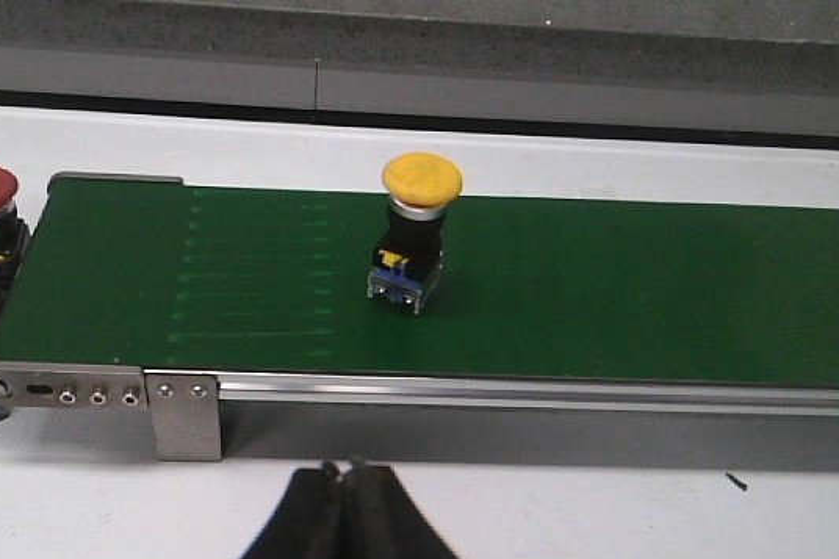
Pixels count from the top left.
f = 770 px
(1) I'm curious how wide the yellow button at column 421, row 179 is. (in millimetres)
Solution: Approx. 37 mm.
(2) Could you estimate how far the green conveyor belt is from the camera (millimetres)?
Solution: Approx. 407 mm.
